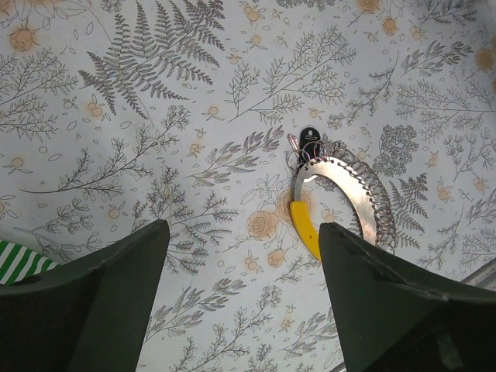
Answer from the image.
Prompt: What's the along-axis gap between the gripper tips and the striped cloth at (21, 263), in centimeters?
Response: 3.1 centimeters

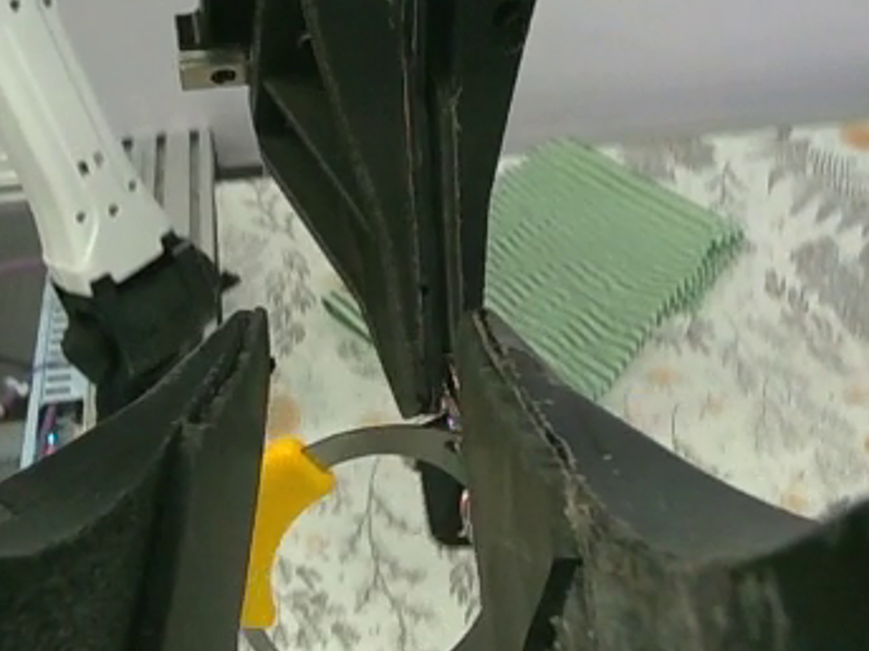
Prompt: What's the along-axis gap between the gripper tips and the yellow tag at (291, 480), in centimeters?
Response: 1.2 centimeters

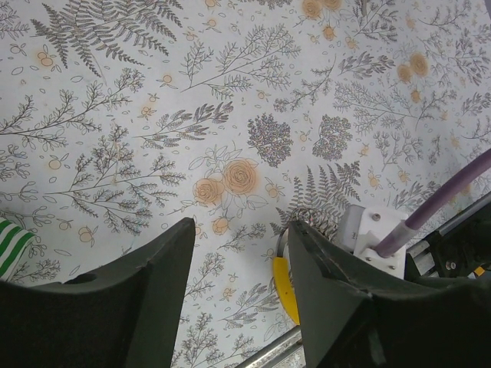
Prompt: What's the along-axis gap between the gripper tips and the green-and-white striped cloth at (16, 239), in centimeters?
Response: 3.3 centimeters

